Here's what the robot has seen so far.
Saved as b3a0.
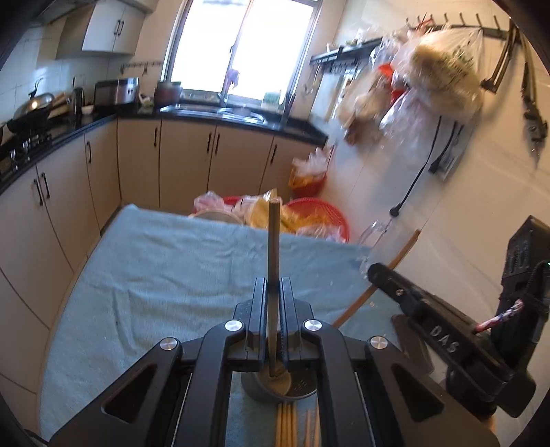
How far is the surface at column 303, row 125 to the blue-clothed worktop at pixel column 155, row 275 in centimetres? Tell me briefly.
About 167.2 cm.
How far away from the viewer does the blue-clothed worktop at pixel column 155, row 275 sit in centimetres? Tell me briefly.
32.7 cm, roughly.
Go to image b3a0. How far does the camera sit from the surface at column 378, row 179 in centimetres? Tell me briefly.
77.2 cm, roughly.
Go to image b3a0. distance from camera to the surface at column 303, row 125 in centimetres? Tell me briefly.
The depth is 162.1 cm.
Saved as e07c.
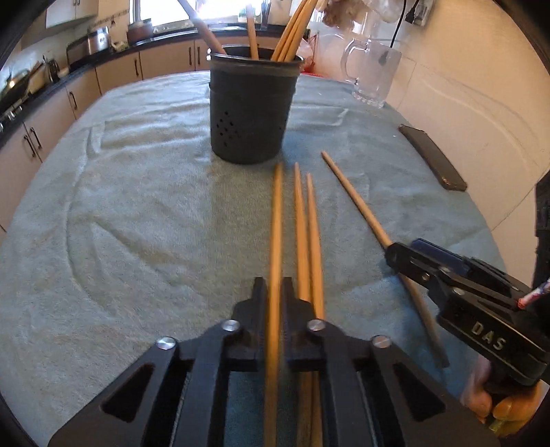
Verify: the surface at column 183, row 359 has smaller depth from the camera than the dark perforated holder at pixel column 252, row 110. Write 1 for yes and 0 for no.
1
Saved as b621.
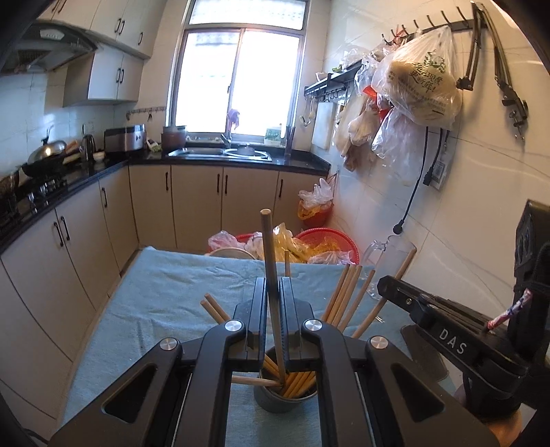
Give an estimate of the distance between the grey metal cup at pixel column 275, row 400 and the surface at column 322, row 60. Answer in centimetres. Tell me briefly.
Best guess: 218.4 cm.
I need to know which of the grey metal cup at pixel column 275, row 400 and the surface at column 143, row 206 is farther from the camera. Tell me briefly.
Looks like the surface at column 143, row 206.
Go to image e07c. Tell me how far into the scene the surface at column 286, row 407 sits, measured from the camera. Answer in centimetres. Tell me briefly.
8.9 cm from the camera.
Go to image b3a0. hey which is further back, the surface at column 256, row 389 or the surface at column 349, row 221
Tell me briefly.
The surface at column 349, row 221, by depth.
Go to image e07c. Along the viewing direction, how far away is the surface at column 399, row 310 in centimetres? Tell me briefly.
It's 13.1 cm away.
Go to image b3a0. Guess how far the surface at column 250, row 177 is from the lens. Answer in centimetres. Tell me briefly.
It's 141.3 cm away.
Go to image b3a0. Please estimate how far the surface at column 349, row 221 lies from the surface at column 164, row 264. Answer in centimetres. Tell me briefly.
Looks like 83.2 cm.
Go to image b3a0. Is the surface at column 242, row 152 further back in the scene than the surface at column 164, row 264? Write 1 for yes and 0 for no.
1
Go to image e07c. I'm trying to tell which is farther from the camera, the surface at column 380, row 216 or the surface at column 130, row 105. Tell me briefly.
I think the surface at column 130, row 105.
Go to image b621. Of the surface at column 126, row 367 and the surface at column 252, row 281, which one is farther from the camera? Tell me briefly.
It's the surface at column 252, row 281.
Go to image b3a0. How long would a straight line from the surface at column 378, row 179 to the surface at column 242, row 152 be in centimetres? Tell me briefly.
Somewhere around 87.3 cm.
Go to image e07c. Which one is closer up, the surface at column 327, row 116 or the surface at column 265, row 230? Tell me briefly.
The surface at column 265, row 230 is in front.
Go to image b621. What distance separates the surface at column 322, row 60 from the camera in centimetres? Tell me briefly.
Depth: 143.7 cm.
